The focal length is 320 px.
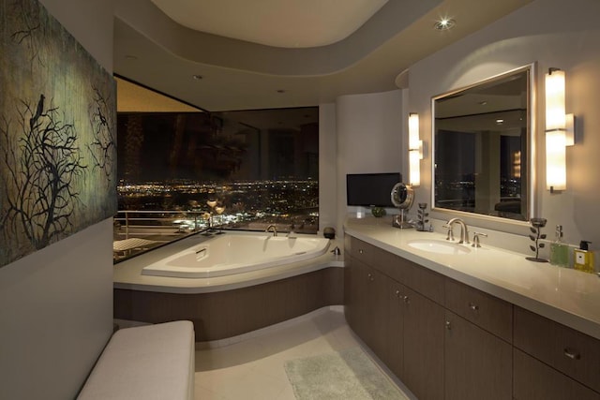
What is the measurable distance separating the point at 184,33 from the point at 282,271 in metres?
2.26

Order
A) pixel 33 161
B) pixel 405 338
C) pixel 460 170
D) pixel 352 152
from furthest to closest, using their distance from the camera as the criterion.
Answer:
pixel 352 152, pixel 460 170, pixel 405 338, pixel 33 161

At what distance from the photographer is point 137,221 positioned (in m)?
3.50

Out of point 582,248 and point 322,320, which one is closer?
point 582,248

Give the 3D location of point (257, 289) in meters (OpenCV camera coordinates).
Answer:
(-0.38, 0.80, 2.79)

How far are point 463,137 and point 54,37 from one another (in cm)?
245

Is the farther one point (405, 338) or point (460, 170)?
point (460, 170)

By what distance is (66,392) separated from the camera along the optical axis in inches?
50.4

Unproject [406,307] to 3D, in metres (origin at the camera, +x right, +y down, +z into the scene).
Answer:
(0.68, 0.68, 2.00)

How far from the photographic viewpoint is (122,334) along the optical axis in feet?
6.00

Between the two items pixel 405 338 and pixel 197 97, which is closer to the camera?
pixel 405 338

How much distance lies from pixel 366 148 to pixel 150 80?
8.12 feet

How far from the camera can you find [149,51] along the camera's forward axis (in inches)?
99.6

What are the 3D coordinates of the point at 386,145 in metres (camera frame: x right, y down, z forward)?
(1.02, -0.64, 3.70)

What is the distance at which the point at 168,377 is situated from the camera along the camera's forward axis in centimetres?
140

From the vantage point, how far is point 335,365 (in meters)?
2.37

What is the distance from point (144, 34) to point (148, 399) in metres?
2.27

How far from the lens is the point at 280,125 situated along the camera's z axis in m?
4.48

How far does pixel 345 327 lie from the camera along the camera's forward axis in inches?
118

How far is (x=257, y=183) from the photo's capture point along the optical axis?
455 centimetres

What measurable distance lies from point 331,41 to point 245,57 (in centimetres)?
84

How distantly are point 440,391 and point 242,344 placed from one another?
1.60 m

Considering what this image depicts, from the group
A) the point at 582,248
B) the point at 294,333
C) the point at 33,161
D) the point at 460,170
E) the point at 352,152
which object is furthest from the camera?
the point at 352,152
